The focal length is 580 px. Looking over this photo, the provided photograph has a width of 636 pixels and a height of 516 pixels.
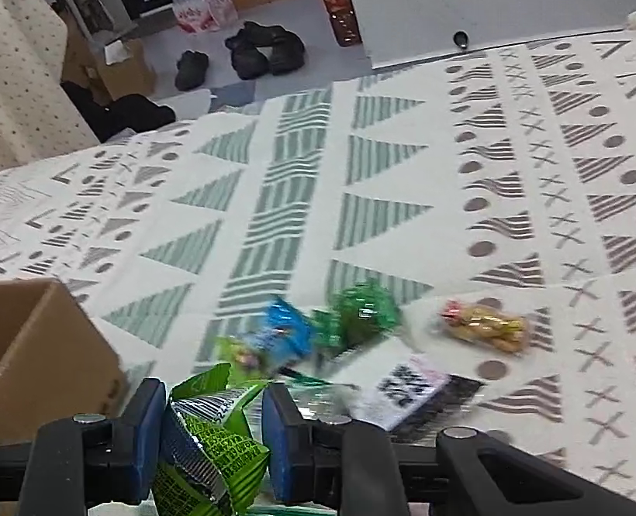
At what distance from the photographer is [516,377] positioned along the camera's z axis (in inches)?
11.63

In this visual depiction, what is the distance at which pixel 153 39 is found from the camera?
8.815 feet

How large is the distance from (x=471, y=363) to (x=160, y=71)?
2.26 metres

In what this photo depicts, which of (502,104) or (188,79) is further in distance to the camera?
(188,79)

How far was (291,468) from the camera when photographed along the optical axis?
0.09m

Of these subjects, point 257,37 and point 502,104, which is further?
point 257,37

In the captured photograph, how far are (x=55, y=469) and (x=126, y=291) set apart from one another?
0.40 m

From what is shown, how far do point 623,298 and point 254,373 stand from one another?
8.74 inches

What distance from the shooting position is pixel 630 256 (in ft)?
1.06

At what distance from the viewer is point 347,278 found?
0.39 metres

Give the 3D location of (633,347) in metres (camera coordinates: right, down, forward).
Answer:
(0.175, 0.048, 0.281)

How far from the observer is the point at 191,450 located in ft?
0.38

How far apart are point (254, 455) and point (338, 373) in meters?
0.21

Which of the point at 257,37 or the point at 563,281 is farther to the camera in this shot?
the point at 257,37

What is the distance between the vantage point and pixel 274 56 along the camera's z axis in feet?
6.08

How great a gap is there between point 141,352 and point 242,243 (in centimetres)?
12.6

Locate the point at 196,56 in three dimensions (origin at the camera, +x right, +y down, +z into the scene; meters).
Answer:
(-0.442, -0.768, 2.064)

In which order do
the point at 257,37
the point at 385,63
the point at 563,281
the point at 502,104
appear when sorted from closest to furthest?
the point at 563,281 → the point at 502,104 → the point at 385,63 → the point at 257,37

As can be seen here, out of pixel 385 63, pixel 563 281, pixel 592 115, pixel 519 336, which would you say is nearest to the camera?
pixel 519 336

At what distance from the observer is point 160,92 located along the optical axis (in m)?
2.09

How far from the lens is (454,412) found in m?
0.28

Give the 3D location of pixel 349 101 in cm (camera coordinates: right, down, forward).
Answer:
(3.5, -16.1, 58.5)

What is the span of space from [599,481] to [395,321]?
0.15m
